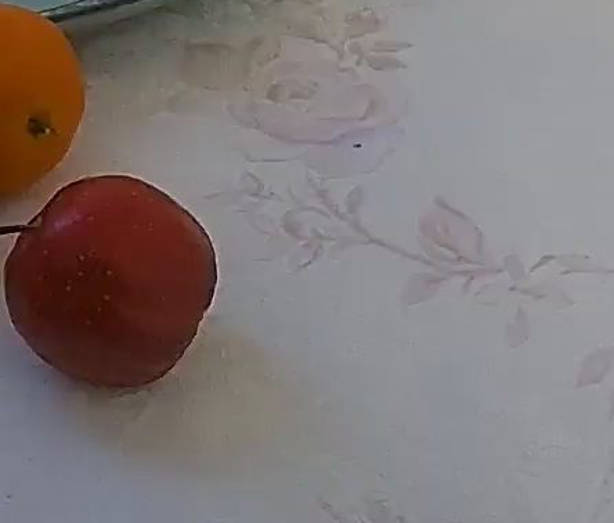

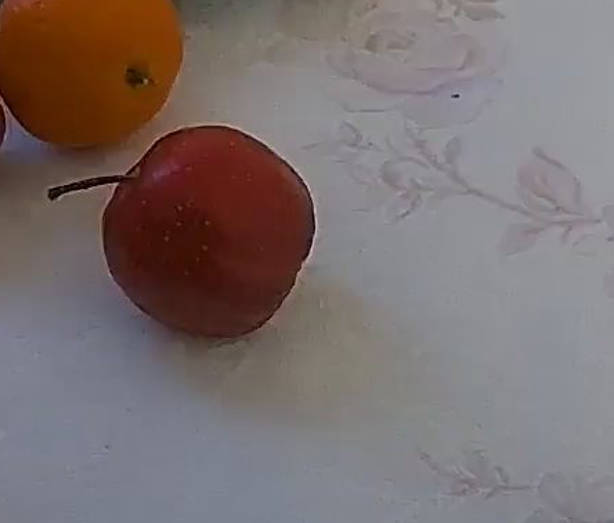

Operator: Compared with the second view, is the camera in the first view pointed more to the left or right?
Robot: right
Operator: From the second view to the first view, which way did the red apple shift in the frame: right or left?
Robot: left
